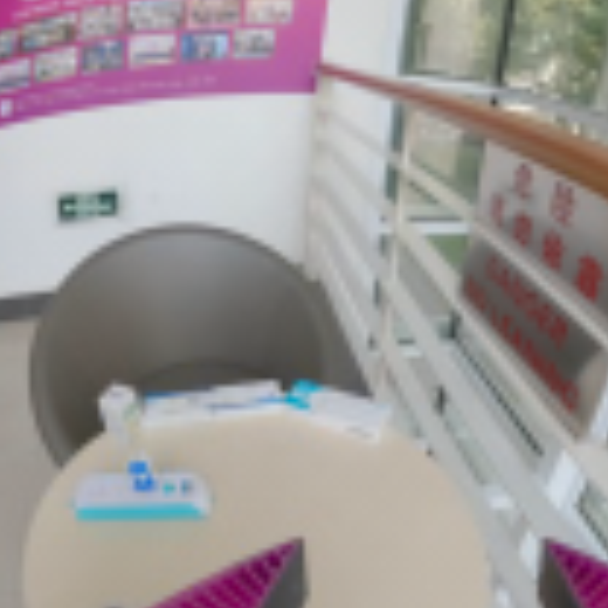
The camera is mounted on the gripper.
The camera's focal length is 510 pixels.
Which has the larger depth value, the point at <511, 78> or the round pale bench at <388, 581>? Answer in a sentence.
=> Of the point at <511, 78> and the round pale bench at <388, 581>, the camera is farther from the point at <511, 78>.
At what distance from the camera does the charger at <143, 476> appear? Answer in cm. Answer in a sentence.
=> The camera is separated from the charger at <143, 476> by 59.3 centimetres.
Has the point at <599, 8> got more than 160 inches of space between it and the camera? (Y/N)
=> N.
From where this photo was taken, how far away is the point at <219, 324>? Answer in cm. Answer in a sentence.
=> From the viewpoint of this photo, the point at <219, 324> is 140.1 centimetres away.
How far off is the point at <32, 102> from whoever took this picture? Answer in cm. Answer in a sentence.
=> The point at <32, 102> appears at a camera distance of 207.5 centimetres.
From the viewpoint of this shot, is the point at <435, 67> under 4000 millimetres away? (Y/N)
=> Y.
